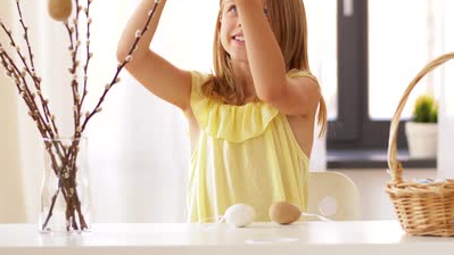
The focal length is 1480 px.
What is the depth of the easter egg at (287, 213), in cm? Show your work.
Endpoints: (269, 213), (301, 213)
Physical span ≈ 6.3 cm
Span in pixels = 301 - 269 = 32 px
Depth = focal length · physical span / span in pixels = 1480 · 6.3 / 32 = 291.4 cm
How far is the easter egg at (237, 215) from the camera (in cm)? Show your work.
Endpoints: (223, 215), (255, 215)
Physical span ≈ 6.2 cm
Span in pixels = 255 - 223 = 32 px
Depth = focal length · physical span / span in pixels = 1480 · 6.2 / 32 = 286.8 cm
